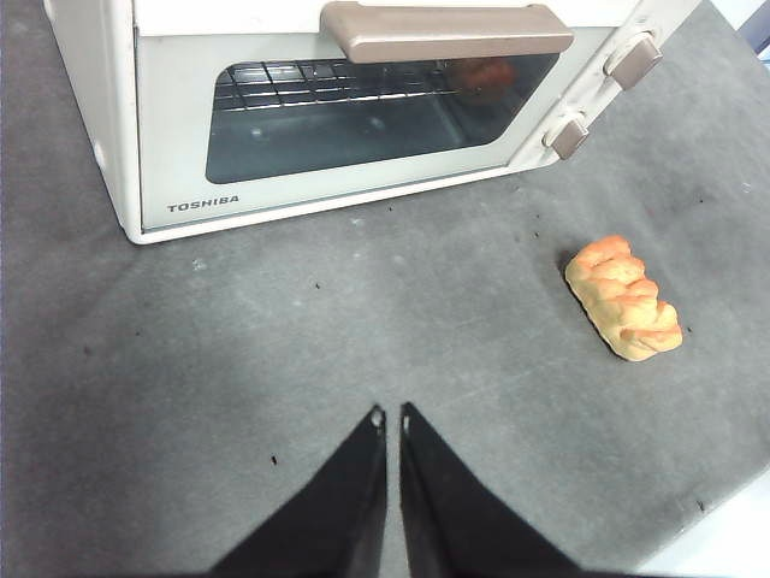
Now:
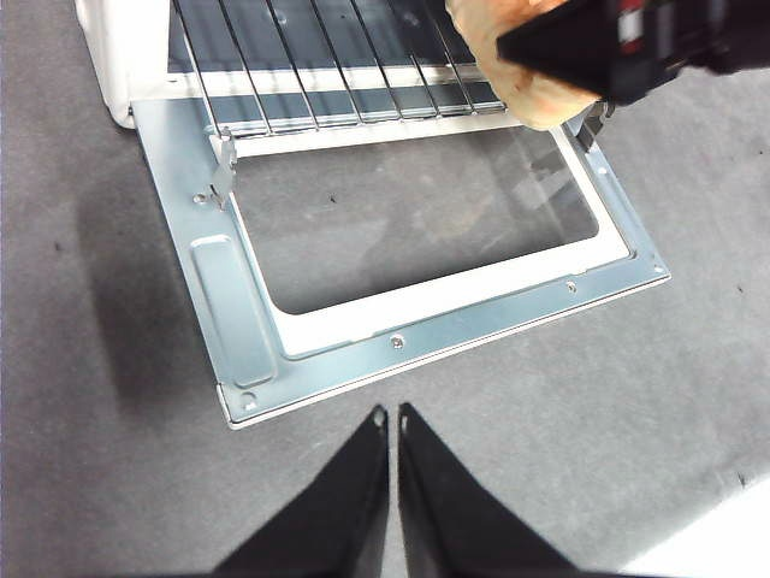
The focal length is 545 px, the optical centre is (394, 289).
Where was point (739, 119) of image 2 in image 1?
[679, 173]
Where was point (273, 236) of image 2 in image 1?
[268, 324]
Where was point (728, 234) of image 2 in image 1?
[675, 280]
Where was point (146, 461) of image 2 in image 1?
[170, 531]
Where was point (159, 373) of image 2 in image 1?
[177, 453]
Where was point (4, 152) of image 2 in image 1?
[36, 273]
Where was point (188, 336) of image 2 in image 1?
[199, 418]
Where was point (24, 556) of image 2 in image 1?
out of view
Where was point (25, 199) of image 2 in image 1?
[57, 312]
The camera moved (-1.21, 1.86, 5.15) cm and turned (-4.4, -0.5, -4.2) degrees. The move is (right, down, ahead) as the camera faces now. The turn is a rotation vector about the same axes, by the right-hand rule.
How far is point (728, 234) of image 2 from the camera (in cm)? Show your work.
Same point in image 1: (675, 280)
Lens distortion: small
Without the rotation = (675, 280) rotated by (4.4, 0.5, 4.2) degrees = (683, 259)
Shift in x = 683 - 728 = -45 px
Pixels from centre = 683 - 394 = 289 px
Depth = (focal length * move right - pixels from centre * move ahead) / shift = (545 * (-1.21) - 289 * 5.15) / (-45) = (-659.45 - 1488.35) / (-45) = -2147.8 / (-45) = 47.7 cm
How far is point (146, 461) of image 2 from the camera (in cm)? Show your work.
Same point in image 1: (170, 531)
Lens distortion: small
Without the rotation = (170, 531) rotated by (4.4, 0.5, 4.2) degrees = (167, 466)
Shift in x = 167 - 146 = 21 px
Pixels from centre = 167 - 394 = -227 px
Depth = (focal length * move right - pixels from centre * move ahead) / shift = (545 * (-1.21) - (-227) * 5.15) / 21 = (-659.45 - (-1169.05)) / 21 = 509.6 / 21 = 24.3 cm
